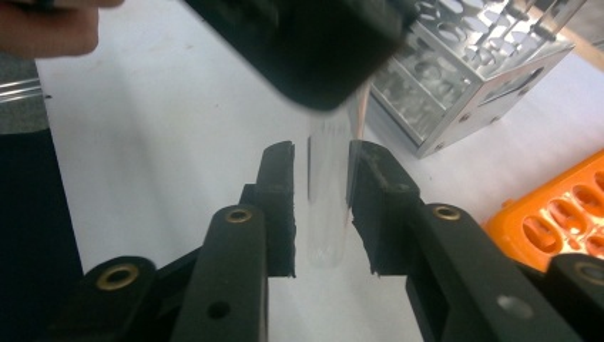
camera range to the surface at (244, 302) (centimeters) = 4.8
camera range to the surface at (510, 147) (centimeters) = 24.9
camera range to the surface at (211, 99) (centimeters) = 22.6
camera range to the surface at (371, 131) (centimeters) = 23.4
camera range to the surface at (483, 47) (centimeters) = 18.4
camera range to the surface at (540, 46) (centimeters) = 19.6
